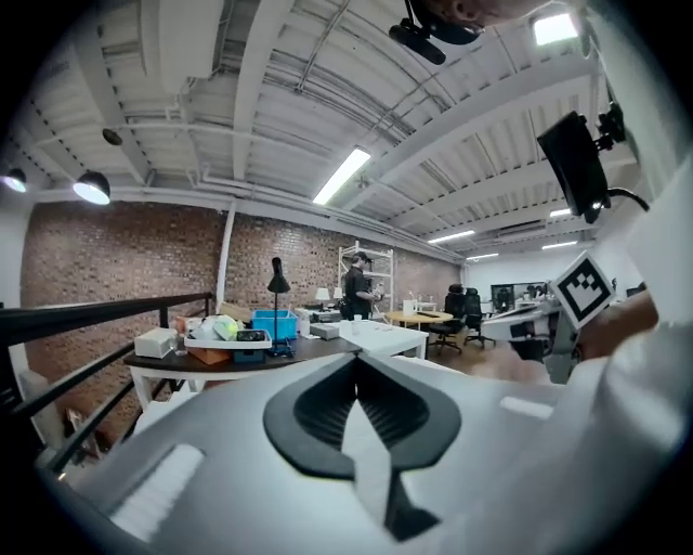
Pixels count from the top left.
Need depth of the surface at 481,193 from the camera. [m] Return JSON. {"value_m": 2.34}
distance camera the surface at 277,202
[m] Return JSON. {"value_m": 2.58}
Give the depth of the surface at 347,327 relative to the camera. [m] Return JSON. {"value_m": 1.24}
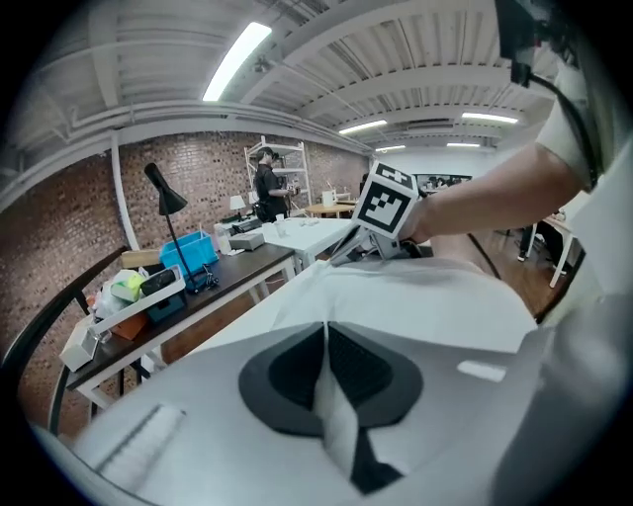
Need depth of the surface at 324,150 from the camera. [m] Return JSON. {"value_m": 4.09}
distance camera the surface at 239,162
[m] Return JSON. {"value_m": 2.34}
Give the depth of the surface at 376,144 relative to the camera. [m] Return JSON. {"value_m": 5.13}
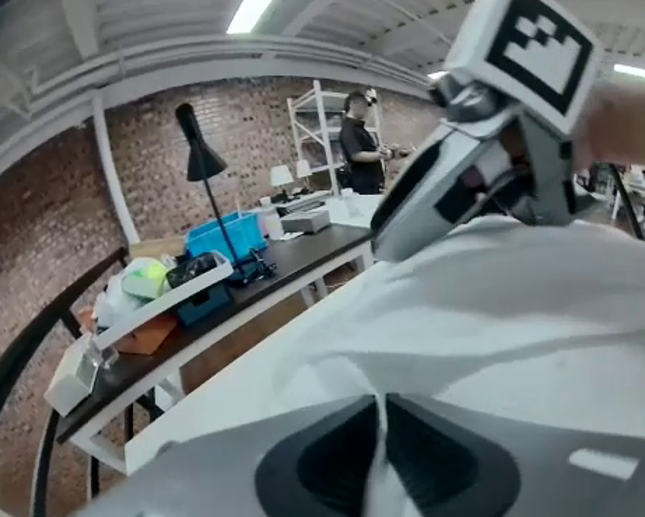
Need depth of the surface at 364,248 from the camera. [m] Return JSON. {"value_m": 0.77}
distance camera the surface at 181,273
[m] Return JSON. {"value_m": 0.52}
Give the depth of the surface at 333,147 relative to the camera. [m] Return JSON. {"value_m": 2.81}
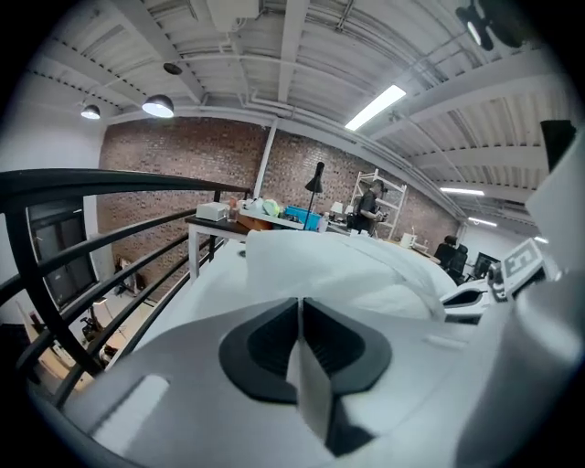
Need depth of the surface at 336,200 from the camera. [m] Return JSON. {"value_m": 3.10}
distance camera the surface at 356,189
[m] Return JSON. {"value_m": 3.02}
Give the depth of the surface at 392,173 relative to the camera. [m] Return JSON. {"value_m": 3.09}
